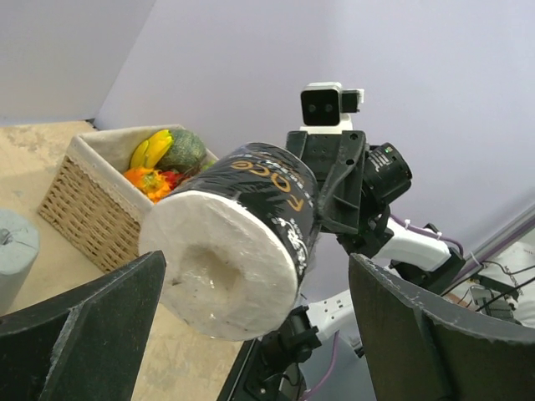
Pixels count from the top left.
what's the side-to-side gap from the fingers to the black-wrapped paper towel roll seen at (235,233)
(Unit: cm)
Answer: I'd say 1.1 centimetres left.
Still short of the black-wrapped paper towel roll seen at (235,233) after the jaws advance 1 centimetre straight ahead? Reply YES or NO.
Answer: YES
